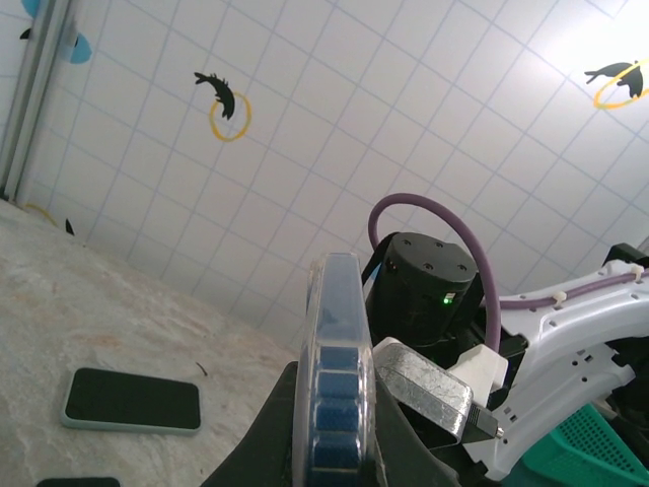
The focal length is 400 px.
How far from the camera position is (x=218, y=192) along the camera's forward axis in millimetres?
697

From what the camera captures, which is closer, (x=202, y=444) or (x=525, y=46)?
(x=202, y=444)

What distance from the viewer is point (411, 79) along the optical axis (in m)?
0.626

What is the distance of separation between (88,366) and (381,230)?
1.602ft

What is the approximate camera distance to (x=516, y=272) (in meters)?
0.743

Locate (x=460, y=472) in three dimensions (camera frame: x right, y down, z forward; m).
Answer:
(0.156, 0.257, 0.446)

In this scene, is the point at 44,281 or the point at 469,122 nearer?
the point at 44,281

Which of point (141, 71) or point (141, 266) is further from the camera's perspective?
point (141, 266)

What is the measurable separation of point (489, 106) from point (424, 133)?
11.0 cm

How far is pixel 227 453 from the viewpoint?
472 mm

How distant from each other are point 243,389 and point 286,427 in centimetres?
55.0

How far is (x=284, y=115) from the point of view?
0.649m

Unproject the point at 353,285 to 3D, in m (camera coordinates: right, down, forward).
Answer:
(0.007, 0.009, 0.090)

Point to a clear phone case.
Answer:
(337, 335)

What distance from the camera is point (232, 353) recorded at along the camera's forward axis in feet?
2.047

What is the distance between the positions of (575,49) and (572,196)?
23.6cm

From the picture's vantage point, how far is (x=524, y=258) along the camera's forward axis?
731 millimetres

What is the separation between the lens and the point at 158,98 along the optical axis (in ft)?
2.108
